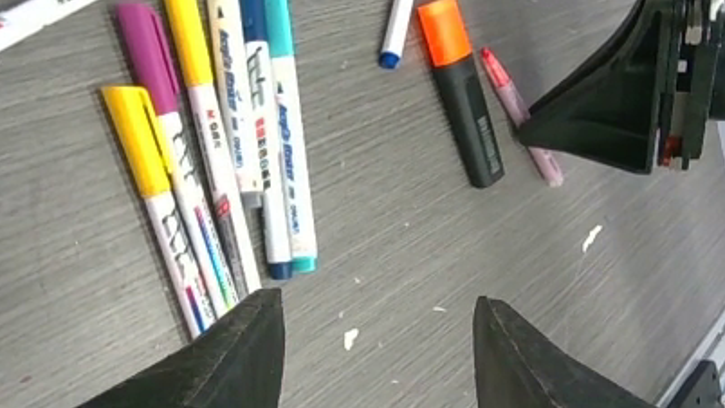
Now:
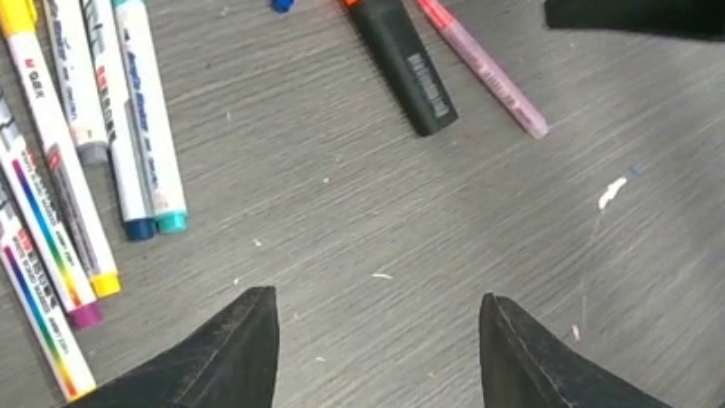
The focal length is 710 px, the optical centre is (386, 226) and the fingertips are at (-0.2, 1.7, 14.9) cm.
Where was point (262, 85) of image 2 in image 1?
[367, 136]
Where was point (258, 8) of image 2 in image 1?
[368, 62]
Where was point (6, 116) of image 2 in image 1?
[190, 164]
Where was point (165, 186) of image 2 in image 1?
[303, 232]
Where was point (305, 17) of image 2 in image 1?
[401, 73]
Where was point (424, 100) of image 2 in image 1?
[485, 157]
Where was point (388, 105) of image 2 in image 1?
[453, 157]
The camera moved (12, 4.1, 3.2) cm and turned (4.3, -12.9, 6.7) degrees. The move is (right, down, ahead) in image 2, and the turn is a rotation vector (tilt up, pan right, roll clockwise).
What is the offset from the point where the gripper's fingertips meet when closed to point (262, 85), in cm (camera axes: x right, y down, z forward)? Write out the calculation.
In image 1: (367, 136)
Lens distortion: small
With the camera's turn undone = (367, 136) rotated by (-4.3, 12.9, -6.7) degrees = (521, 182)
Disparity in x = 521 − 262 = 259 px
Pixels from centre = 521 − 386 = 135 px
Depth = (focal length × move right − pixels from centre × move ahead) ÷ disparity = (710 × 12 − 135 × 3.2) ÷ 259 = (8520 − 432) ÷ 259 = 8088 ÷ 259 = 31.2 cm
Right of the camera = (x − centre x) × depth ÷ focal length = (262 − 386) × 31.2 ÷ 710 = -5.4 cm
Down from the camera = (y − centre y) × depth ÷ focal length = (85 − 226) × 31.2 ÷ 710 = -6.2 cm
Offset = (right, down, depth) − fingertips = (-5.4, -6.2, 31.2) − (-0.2, 1.7, 14.9) = (-5.2, -7.9, 16.3) cm
Would closing now pinch that exact spot? no
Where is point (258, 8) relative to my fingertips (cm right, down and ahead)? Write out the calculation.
In image 1: (368, 62)
Lens distortion: small
With the camera's turn undone = (368, 62) rotated by (-4.3, 12.9, -6.7) degrees = (512, 109)
Disparity in x = 512 − 258 = 254 px
Pixels from centre = 512 − 386 = 126 px
Depth = (focal length × move right − pixels from centre × move ahead) ÷ disparity = (710 × 12 − 126 × 3.2) ÷ 254 = (8520 − 403.2) ÷ 254 = 8116.8 ÷ 254 = 32.0 cm
Right of the camera = (x − centre x) × depth ÷ focal length = (258 − 386) × 32.0 ÷ 710 = -5.8 cm
Down from the camera = (y − centre y) × depth ÷ focal length = (8 − 226) × 32.0 ÷ 710 = -9.8 cm
Offset = (right, down, depth) − fingertips = (-5.8, -9.8, 32.0) − (-0.2, 1.7, 14.9) = (-5.6, -11.5, 17.1) cm
Would closing now pinch that exact spot? no
